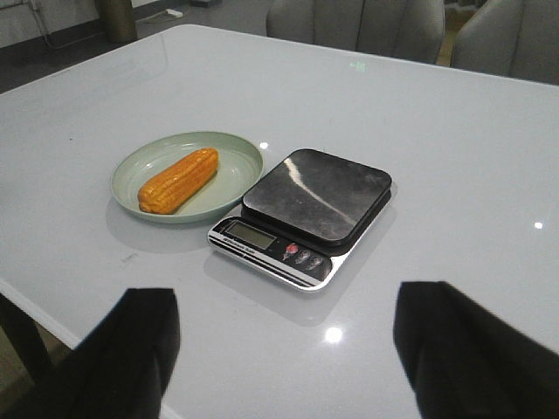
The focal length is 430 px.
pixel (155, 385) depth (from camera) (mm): 86
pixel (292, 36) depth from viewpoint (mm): 1234
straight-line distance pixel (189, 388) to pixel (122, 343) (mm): 297
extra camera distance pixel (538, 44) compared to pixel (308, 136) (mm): 328
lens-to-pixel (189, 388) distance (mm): 352
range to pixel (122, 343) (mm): 86
